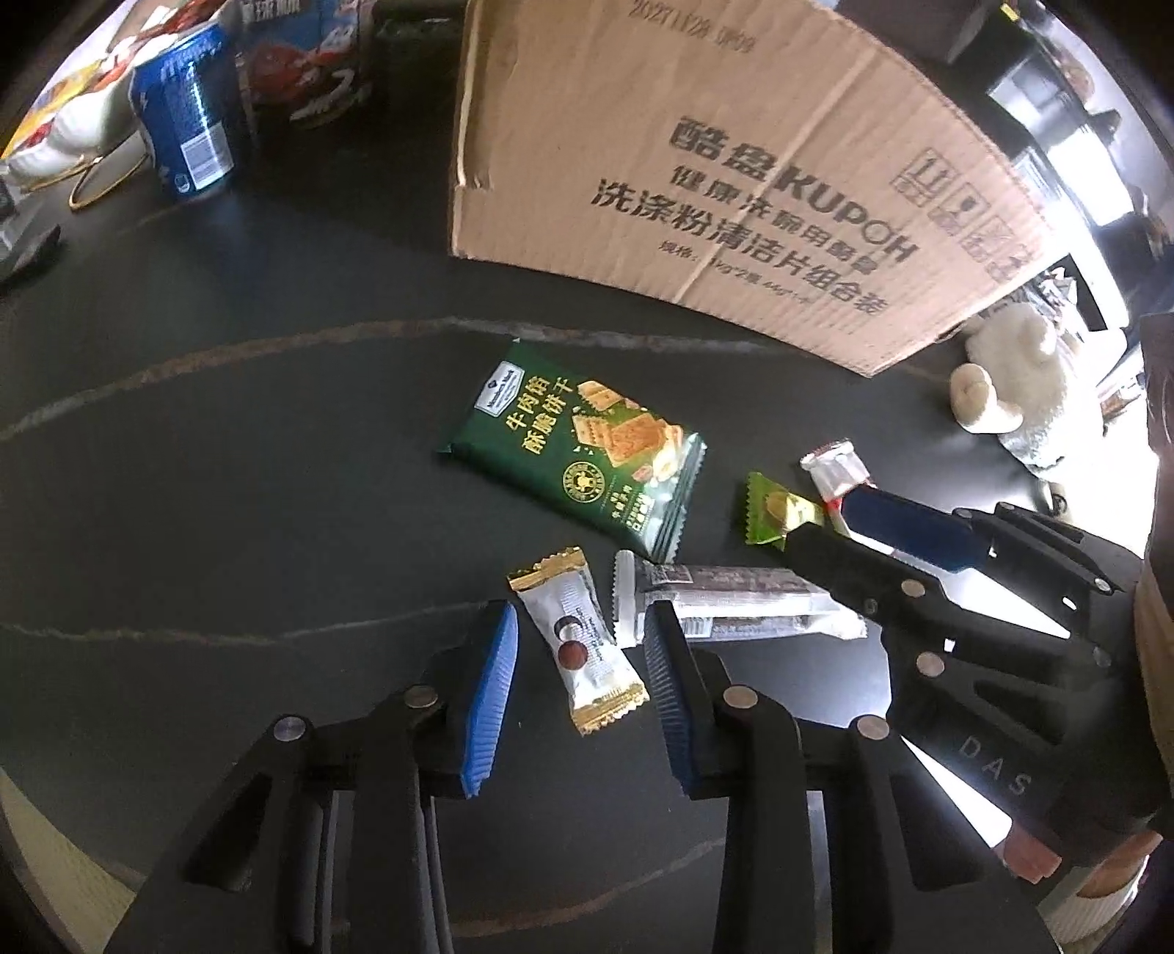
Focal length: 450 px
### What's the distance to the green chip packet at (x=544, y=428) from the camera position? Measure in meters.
0.150

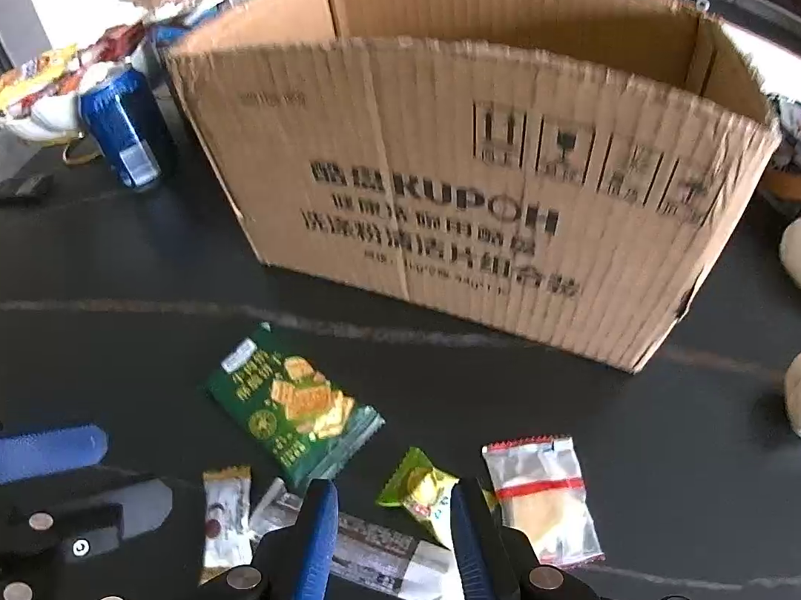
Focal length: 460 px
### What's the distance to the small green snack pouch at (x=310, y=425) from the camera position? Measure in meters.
0.211

